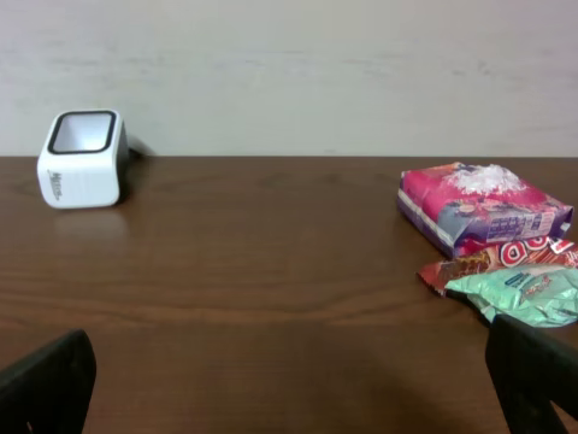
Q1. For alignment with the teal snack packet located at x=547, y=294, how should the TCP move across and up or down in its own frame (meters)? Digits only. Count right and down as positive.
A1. (0.211, 0.114)

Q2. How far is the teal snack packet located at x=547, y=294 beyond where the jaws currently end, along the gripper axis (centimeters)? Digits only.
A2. 18.4

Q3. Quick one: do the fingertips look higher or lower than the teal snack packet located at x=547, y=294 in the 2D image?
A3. lower

